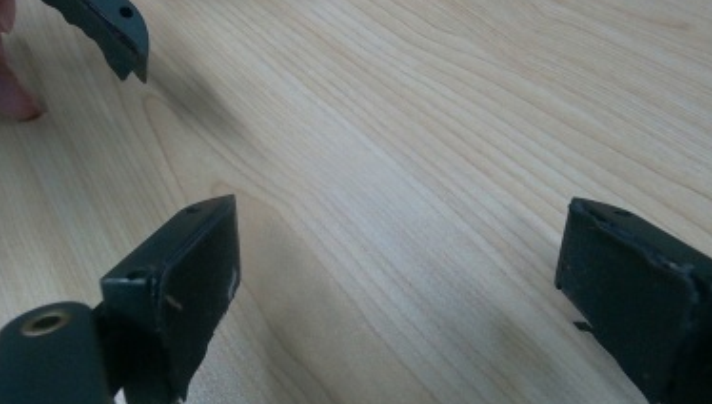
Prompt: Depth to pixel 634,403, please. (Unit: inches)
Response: 4.0 in

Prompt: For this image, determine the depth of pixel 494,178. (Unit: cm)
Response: 14.4 cm

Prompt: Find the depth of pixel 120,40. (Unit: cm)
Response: 11.4 cm

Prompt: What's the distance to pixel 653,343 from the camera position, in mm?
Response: 67 mm

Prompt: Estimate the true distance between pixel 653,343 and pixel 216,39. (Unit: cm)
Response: 19.5 cm

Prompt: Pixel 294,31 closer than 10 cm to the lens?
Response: no

